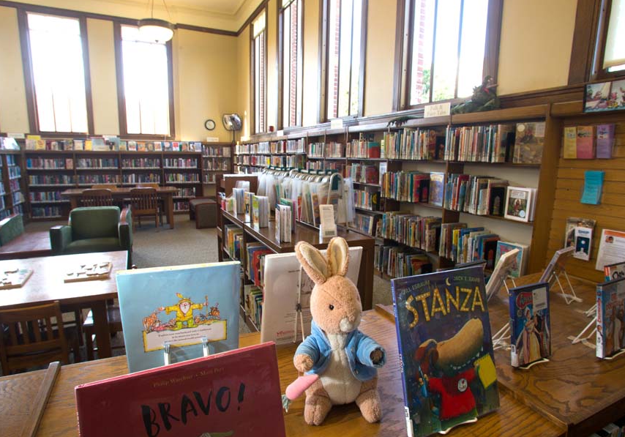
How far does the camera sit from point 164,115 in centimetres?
964

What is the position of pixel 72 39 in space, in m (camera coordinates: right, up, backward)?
(-5.91, 4.41, -8.55)

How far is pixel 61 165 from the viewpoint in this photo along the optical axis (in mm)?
8154

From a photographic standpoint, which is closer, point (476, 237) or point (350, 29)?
point (476, 237)

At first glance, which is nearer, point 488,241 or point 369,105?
point 488,241

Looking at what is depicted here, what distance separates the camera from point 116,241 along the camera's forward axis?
4.22 m

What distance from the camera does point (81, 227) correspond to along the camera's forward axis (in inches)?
167

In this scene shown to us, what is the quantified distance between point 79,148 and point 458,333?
9.52 metres

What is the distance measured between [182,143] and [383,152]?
6.90 m

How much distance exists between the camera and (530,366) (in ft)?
3.68

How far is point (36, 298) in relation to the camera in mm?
1967

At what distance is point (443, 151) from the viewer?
3.33 m

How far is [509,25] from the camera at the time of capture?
2808 mm

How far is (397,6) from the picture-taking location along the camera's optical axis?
3938 millimetres

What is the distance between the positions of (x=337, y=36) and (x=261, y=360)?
5732 millimetres

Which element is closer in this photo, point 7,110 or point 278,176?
point 278,176

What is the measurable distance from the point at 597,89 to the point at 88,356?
12.2 feet

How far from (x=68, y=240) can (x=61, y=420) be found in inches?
151

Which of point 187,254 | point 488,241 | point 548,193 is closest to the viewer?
point 548,193

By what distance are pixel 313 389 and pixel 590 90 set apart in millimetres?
2446

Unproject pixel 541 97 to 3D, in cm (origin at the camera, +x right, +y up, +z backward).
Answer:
(170, 90, -256)

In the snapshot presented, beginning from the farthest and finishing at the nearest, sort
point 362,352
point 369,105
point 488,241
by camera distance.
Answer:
point 369,105 → point 488,241 → point 362,352

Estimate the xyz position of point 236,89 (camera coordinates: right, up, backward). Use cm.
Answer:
(-230, 388, -1044)
